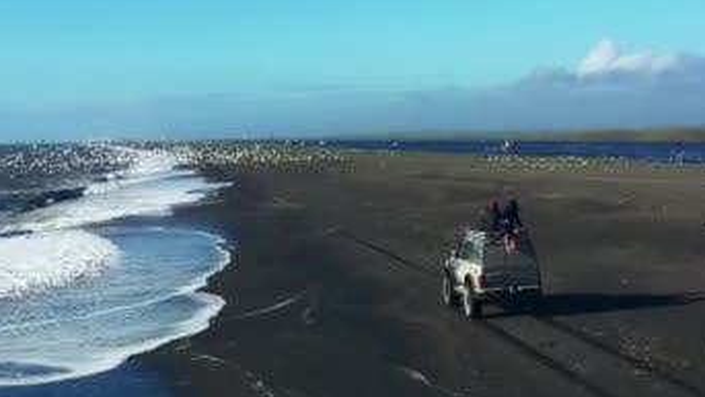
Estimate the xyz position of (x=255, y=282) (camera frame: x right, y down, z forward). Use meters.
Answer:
(-2.65, 2.31, 26.75)

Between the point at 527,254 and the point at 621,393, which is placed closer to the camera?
the point at 621,393

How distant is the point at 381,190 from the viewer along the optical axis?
62.7 m

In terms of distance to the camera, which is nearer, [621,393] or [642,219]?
[621,393]

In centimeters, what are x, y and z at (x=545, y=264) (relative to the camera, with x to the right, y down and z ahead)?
(540, 185, 2790)

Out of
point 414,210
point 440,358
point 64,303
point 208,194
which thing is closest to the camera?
point 440,358

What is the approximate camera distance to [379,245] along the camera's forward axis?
3423 cm

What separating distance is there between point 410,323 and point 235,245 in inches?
658

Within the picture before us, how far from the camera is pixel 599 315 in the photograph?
20.2 metres

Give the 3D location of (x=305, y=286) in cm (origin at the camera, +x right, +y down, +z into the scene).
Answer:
(-125, 233, 2579)

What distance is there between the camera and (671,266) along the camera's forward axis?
87.8ft

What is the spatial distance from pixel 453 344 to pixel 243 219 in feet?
97.7

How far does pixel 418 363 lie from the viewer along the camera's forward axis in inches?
662

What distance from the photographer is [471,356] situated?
55.8 feet

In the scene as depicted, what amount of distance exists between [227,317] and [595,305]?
7.97m

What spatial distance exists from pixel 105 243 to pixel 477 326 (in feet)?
69.7

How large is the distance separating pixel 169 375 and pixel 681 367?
27.1 ft

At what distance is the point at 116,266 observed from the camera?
30819mm

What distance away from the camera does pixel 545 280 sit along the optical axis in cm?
2509

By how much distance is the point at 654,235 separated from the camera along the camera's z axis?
110 ft

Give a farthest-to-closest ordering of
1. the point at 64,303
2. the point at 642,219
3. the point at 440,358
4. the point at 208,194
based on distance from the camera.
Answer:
the point at 208,194 → the point at 642,219 → the point at 64,303 → the point at 440,358

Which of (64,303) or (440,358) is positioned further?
(64,303)

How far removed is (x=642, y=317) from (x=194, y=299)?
35.2 ft
